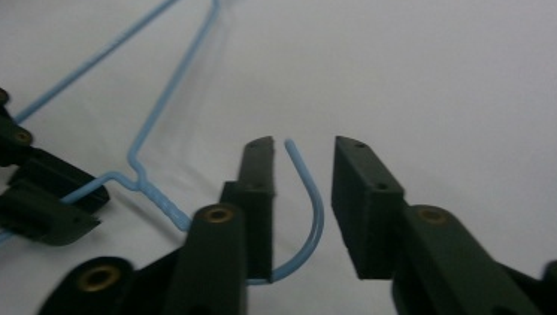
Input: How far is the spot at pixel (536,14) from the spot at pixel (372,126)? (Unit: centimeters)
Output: about 15.8 centimetres
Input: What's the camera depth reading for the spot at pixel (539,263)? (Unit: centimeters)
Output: about 15.9 centimetres
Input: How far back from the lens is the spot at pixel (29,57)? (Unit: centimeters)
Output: about 22.2 centimetres
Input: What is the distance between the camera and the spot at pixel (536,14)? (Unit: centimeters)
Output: about 23.1 centimetres
